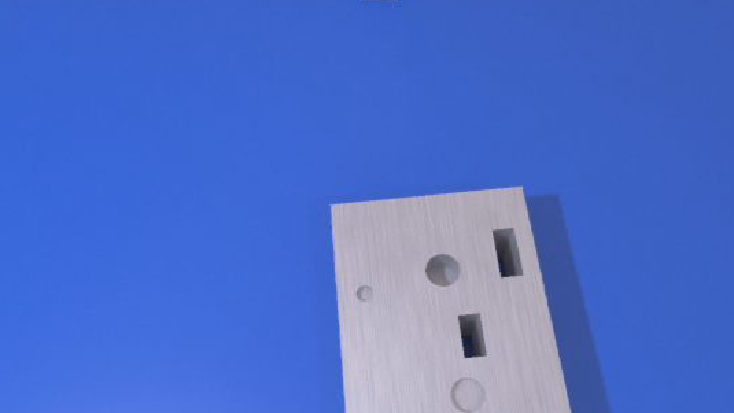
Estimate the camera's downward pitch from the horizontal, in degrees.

63

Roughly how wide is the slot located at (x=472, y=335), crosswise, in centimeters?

1.0

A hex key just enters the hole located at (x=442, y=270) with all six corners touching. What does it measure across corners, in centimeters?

1.6

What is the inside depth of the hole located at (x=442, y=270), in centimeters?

1.5

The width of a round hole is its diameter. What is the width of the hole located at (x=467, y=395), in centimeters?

1.5

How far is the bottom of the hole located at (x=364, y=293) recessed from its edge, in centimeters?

0.3

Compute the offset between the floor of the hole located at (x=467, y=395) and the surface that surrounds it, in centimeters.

0.4

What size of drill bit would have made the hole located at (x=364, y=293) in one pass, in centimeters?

0.8

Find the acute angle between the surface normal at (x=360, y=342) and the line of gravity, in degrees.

0

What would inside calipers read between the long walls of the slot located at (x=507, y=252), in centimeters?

1.1

